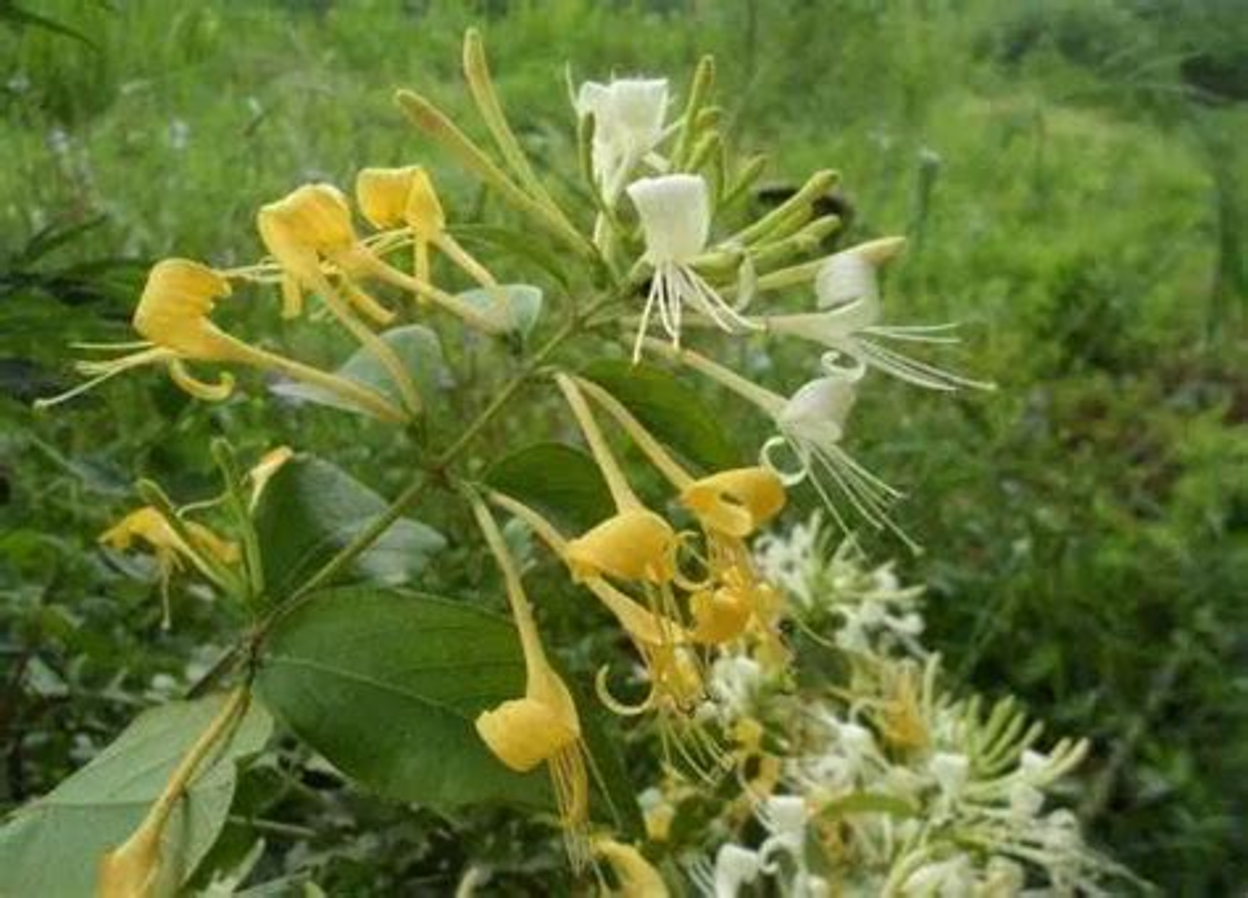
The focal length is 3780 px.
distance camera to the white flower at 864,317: 18 inches
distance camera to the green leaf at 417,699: 18 inches
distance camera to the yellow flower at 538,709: 17 inches
